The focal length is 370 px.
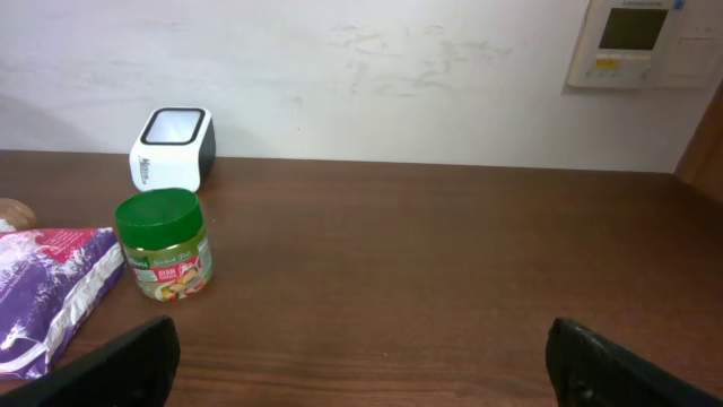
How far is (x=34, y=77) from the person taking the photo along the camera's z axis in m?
0.56

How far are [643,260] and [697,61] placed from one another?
357 mm

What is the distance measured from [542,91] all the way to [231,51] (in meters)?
0.49

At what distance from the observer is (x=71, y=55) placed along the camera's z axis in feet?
1.80

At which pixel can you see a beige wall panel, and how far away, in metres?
(638,42), 0.534 metres

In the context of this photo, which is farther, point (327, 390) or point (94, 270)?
point (94, 270)

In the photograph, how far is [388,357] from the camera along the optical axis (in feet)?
0.95

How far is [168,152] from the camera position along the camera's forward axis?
484 mm

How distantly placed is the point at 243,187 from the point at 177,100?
7.52 inches

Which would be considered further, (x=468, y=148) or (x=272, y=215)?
(x=468, y=148)

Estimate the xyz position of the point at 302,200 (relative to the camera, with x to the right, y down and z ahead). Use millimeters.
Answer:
(-77, -2, 508)

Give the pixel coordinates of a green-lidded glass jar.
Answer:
(165, 242)

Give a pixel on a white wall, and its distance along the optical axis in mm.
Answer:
[373, 79], 567 mm

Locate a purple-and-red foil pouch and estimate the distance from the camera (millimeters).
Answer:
(51,287), 273 millimeters

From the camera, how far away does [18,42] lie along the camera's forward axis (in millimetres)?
540

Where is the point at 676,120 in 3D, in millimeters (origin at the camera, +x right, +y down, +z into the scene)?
(526, -135, 600)

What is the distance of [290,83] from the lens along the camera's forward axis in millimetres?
569

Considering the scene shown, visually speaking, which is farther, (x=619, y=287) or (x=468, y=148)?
(x=468, y=148)

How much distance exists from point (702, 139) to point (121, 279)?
33.66 inches

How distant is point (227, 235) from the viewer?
0.43m

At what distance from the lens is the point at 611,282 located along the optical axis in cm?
38.4
